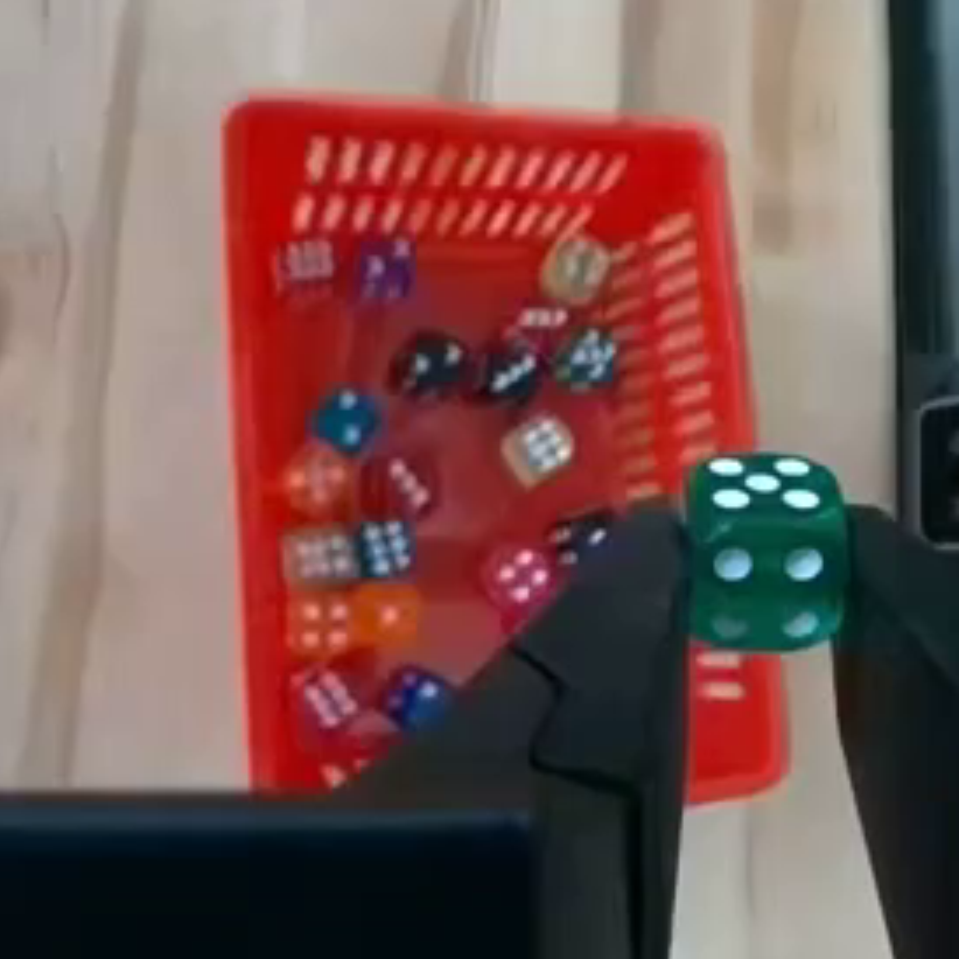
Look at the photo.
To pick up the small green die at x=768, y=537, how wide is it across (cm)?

1.4 cm

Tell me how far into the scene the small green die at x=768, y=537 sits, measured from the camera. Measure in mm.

99 mm

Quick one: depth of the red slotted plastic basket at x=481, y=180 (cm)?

27.3 cm

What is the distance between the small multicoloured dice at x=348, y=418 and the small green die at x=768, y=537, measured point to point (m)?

0.188 m

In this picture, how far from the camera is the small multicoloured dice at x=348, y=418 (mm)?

268 mm

